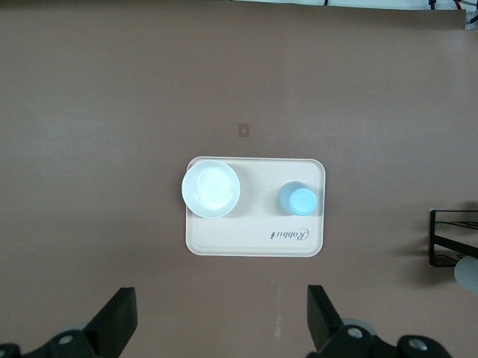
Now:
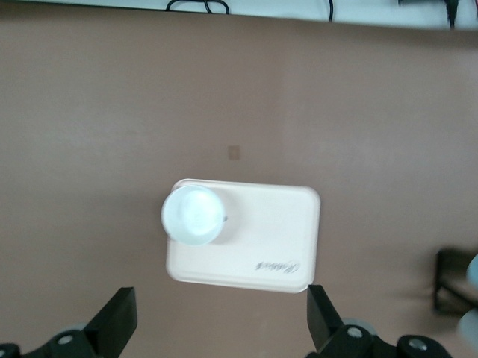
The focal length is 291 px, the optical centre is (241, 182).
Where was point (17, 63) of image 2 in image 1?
[23, 51]
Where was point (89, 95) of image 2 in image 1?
[99, 81]
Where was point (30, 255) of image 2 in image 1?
[47, 241]
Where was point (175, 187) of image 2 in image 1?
[190, 165]
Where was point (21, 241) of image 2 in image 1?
[37, 228]
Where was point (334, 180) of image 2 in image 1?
[337, 150]
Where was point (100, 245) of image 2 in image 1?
[118, 226]
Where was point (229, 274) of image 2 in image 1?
[245, 244]
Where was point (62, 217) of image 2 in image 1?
[78, 201]
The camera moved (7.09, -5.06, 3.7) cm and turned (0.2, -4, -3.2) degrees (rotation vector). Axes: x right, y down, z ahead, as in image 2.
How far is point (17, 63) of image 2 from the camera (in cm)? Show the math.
Same point in image 1: (23, 51)
Lens distortion: small
With the camera's turn undone = (23, 51) rotated by (-0.2, 4, 3.2) degrees = (61, 47)
Parallax in x = 61 − 17 = 44 px
Pixels from centre = 61 − 241 = -180 px
Depth = (focal length × move right − pixels from centre × move ahead) / parallax = (291 × 7.09 − (-180) × 3.7) / 44 = (2063.19 − (-666)) / 44 = 2729.19 / 44 = 62.0 cm
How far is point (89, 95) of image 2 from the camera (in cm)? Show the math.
Same point in image 1: (99, 81)
Lens distortion: small
With the camera's turn undone = (99, 81) rotated by (-0.2, 4, 3.2) degrees = (129, 78)
Parallax in x = 129 − 89 = 40 px
Pixels from centre = 129 − 241 = -112 px
Depth = (focal length × move right − pixels from centre × move ahead) / parallax = (291 × 7.09 − (-112) × 3.7) / 40 = (2063.19 − (-414.4)) / 40 = 2477.59 / 40 = 61.9 cm
